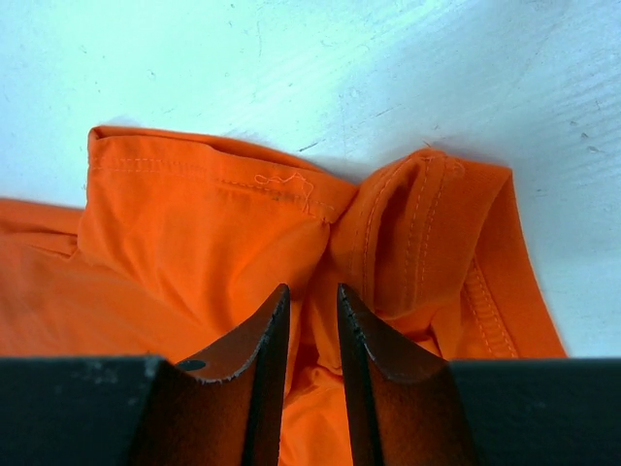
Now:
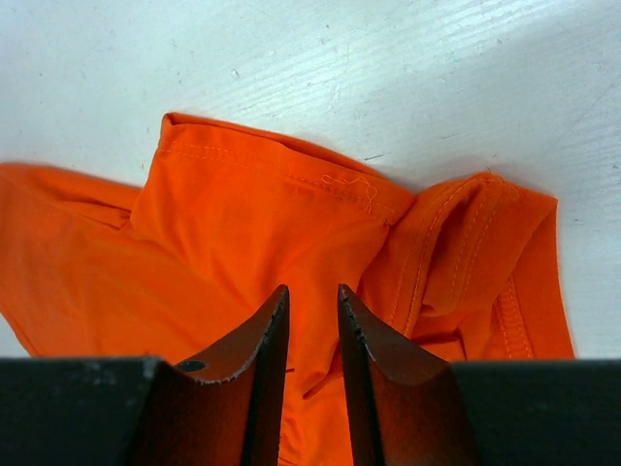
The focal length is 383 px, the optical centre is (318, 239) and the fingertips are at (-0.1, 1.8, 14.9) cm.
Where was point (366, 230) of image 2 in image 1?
[307, 232]
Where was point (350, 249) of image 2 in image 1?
[294, 255]
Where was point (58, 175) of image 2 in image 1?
[5, 206]
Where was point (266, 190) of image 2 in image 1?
[202, 199]
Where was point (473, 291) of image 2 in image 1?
[432, 286]
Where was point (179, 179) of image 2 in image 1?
[117, 196]
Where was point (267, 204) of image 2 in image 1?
[205, 214]
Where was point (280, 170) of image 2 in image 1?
[213, 175]
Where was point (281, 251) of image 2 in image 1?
[226, 264]
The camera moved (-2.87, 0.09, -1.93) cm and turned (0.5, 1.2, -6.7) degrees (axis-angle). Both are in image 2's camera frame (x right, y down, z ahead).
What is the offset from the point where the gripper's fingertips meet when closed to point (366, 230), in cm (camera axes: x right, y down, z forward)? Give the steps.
Same point in image 1: (307, 232)
Lens distortion: small
Corrected for the turn = (307, 232) rotated by (-0.5, -1.2, 6.7) degrees = (300, 234)
Parallax in x = 300 - 366 = -66 px
Pixels from centre = 300 - 318 = -18 px
Depth = (focal length * move right - pixels from centre * move ahead) / parallax = (383 * (-2.87) - (-18) * (-1.93)) / (-66) = (-1099.21 - 34.74) / (-66) = -1133.95 / (-66) = 17.2 cm
Right of the camera = (x - centre x) * depth / focal length = (366 - 318) * 17.2 / 383 = 2.2 cm
Down from the camera = (y - centre y) * depth / focal length = (230 - 239) * 17.2 / 383 = -0.4 cm
From the fingertips = (right, down, depth) - fingertips = (2.2, -0.4, 17.2) - (-0.1, 1.8, 14.9) = (2.3, -2.2, 2.3) cm
Would the fingertips close on that exact spot? no
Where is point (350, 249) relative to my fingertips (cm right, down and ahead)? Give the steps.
Same point in image 1: (294, 255)
Lens distortion: small
Corrected for the turn = (294, 255) rotated by (-0.5, -1.2, 6.7) degrees = (284, 255)
Parallax in x = 284 - 350 = -66 px
Pixels from centre = 284 - 318 = -34 px
Depth = (focal length * move right - pixels from centre * move ahead) / parallax = (383 * (-2.87) - (-34) * (-1.93)) / (-66) = (-1099.21 - 65.62) / (-66) = -1164.83 / (-66) = 17.6 cm
Right of the camera = (x - centre x) * depth / focal length = (350 - 318) * 17.6 / 383 = 1.5 cm
Down from the camera = (y - centre y) * depth / focal length = (249 - 239) * 17.6 / 383 = 0.5 cm
From the fingertips = (right, down, depth) - fingertips = (1.5, 0.5, 17.6) - (-0.1, 1.8, 14.9) = (1.6, -1.3, 2.7) cm
Would the fingertips close on that exact spot? no
